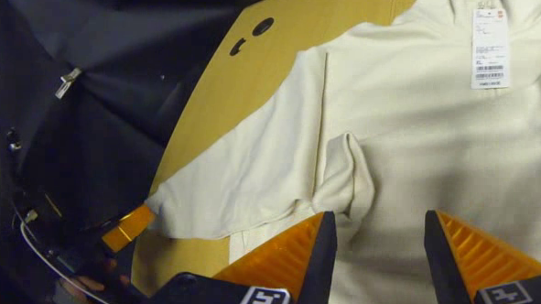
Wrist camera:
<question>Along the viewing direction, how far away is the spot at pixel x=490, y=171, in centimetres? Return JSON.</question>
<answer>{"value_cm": 17.2}</answer>
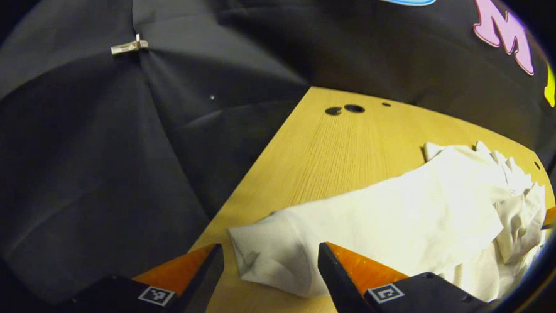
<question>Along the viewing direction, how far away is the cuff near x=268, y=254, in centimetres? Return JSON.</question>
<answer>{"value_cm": 16.2}</answer>
